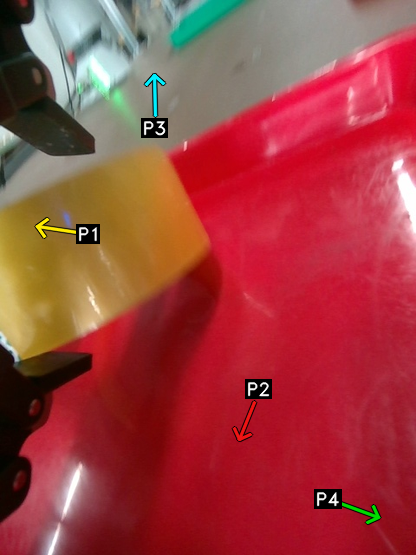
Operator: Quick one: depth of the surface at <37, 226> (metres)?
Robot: approx. 0.118 m
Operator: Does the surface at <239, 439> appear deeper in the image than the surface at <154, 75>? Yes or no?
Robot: no
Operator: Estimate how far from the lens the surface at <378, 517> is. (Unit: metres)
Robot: approx. 0.079 m
